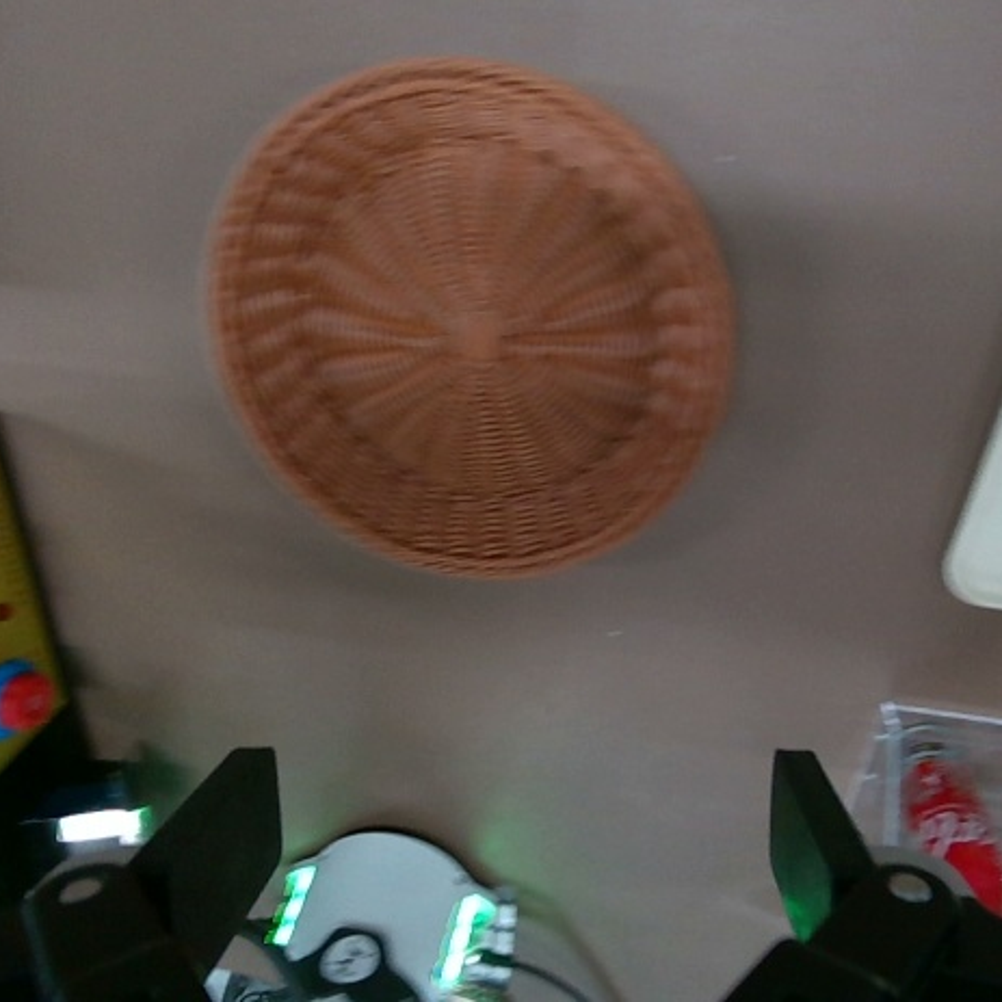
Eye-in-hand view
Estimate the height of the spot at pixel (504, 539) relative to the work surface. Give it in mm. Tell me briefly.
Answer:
Its height is 41mm.
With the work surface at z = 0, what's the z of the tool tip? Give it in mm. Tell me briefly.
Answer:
I'd estimate 376mm.
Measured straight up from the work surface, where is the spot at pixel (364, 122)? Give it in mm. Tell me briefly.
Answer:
It's 33mm up.
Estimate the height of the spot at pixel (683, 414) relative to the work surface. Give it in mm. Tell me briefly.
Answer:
Its height is 45mm.
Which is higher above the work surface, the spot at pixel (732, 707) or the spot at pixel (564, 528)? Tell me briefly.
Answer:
It's the spot at pixel (564, 528).
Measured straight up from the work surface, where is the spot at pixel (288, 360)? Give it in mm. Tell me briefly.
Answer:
Its height is 24mm.
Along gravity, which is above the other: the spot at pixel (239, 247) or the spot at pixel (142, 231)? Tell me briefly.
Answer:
It's the spot at pixel (239, 247).
